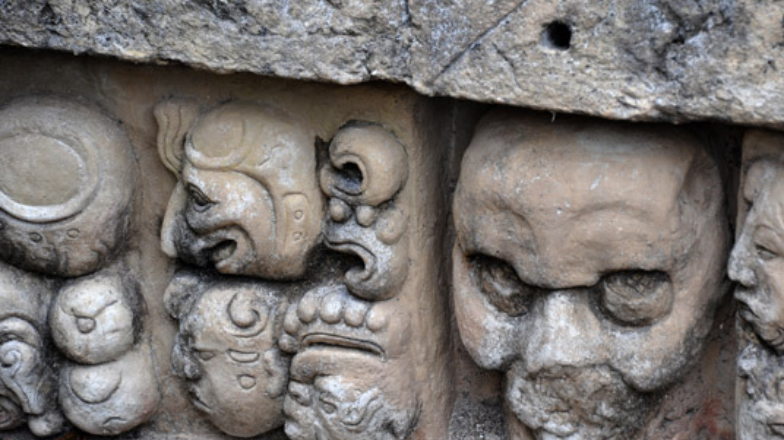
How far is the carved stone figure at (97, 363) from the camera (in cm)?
243.0
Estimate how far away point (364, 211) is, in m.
2.20
